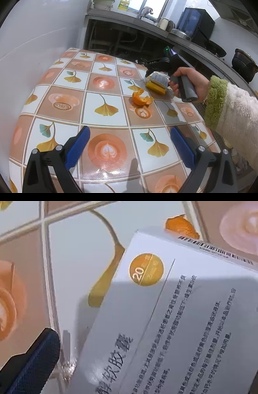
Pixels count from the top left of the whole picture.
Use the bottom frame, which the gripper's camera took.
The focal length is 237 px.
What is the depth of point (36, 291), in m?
0.132
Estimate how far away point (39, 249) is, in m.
0.139
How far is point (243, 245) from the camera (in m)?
0.121
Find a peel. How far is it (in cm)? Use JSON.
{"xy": [180, 225], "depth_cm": 12.9}
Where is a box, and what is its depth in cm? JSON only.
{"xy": [169, 351], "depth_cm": 8.2}
